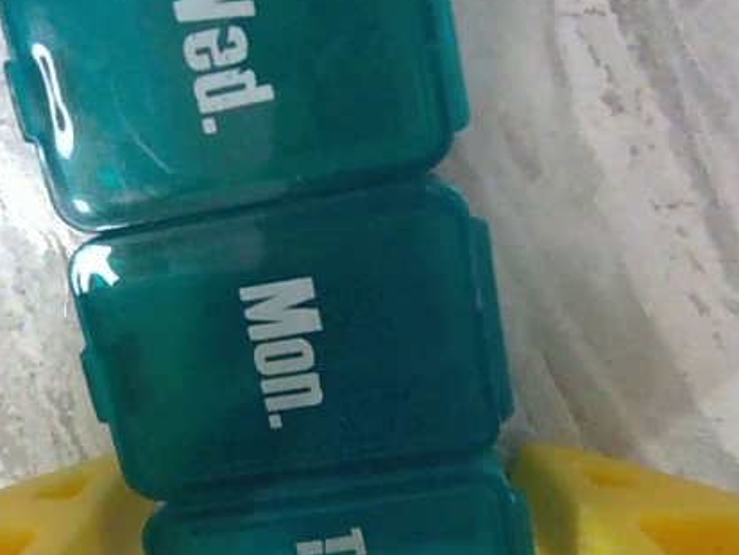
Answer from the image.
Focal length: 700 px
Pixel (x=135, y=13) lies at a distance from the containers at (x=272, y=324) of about 0.034 meters.
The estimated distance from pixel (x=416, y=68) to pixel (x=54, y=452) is 0.072 meters.
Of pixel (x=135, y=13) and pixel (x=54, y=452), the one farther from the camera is pixel (x=54, y=452).
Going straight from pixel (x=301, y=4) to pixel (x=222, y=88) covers 0.011 meters.
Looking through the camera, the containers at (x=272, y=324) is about 0.074 meters away.
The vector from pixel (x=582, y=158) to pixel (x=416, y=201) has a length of 0.026 meters.
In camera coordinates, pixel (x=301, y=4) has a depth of 0.065 meters.
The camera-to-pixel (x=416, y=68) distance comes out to 0.068 meters.
